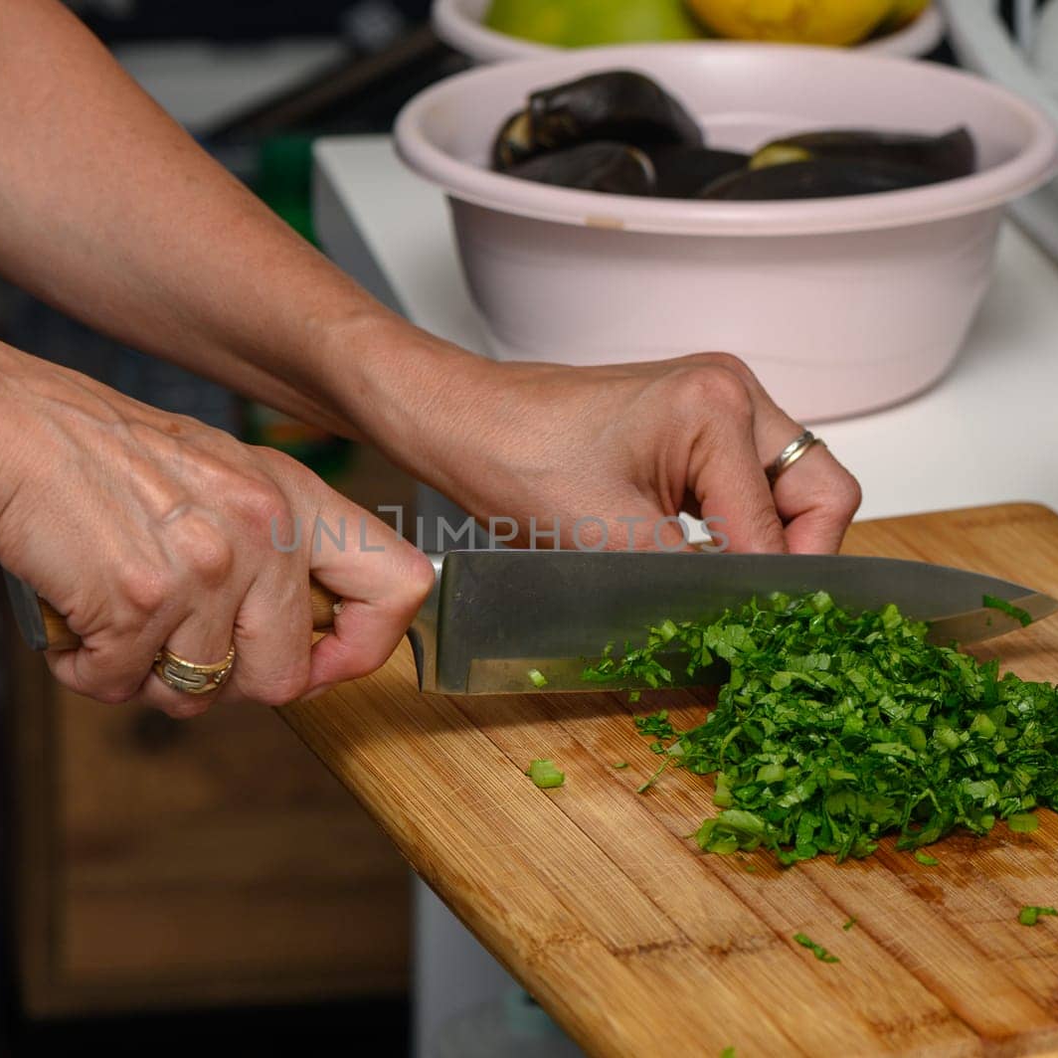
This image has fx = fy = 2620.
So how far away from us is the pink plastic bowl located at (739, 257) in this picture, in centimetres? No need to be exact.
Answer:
106 cm.
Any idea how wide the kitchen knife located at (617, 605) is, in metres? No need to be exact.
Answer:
0.04 m.
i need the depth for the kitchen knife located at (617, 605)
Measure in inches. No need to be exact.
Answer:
36 in.
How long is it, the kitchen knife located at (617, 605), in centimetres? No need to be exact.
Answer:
35 cm.
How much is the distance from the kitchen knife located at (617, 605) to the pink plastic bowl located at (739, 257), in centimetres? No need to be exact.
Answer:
22 cm.
